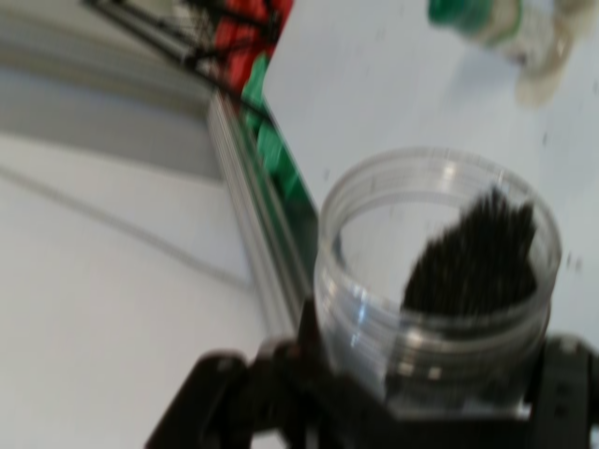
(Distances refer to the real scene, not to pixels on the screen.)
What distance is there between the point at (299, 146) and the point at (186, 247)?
Straight line: 23.6 cm.
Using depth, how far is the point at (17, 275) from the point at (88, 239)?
About 11.3 cm, straight-line.
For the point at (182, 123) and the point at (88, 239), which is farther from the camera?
The point at (182, 123) lies farther out.
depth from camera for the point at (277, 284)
It's roughly 73.5 cm from the lens.
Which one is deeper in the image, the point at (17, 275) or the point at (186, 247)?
The point at (186, 247), it's more distant.
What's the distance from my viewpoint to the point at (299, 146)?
The depth is 74.2 cm.
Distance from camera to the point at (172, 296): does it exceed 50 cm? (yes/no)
Yes
